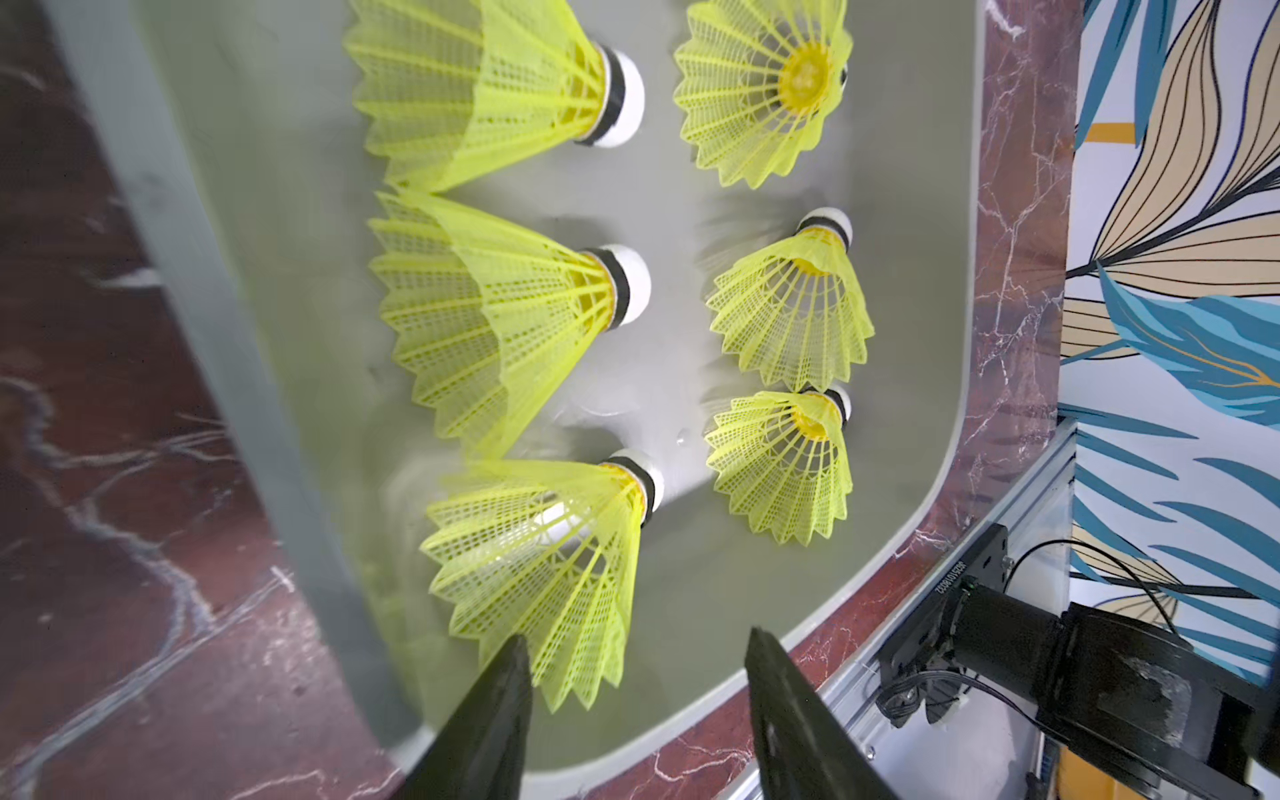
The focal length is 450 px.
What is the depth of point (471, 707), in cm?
7.3
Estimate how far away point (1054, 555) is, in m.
0.538
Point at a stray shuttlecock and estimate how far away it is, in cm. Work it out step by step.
Position in the image: (793, 318)
Endpoints: (713, 323), (861, 290)
Size in pixels = √((861 - 713)² + (323 - 290)²) = 152 px
True size ≈ 6.2 cm
Depth = focal length × true size / size in pixels = 450 × 6.2 / 152 = 18.4 cm
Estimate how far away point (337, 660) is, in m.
0.084
